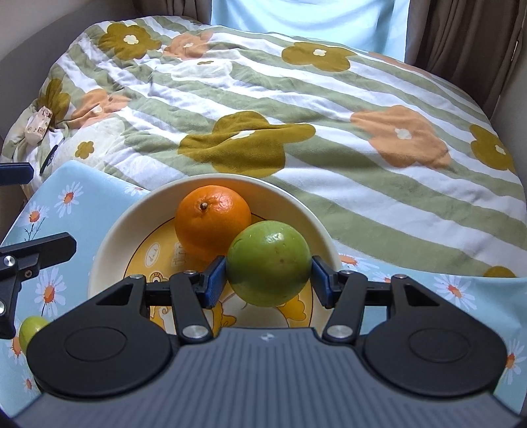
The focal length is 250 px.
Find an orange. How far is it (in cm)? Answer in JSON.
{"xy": [211, 216], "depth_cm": 16.9}
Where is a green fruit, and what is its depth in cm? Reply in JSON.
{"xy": [269, 257], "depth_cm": 11.4}
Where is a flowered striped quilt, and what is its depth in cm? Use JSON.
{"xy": [403, 168], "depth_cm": 49.2}
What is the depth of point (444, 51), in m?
0.754
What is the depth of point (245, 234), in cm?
12.6
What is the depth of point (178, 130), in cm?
59.1
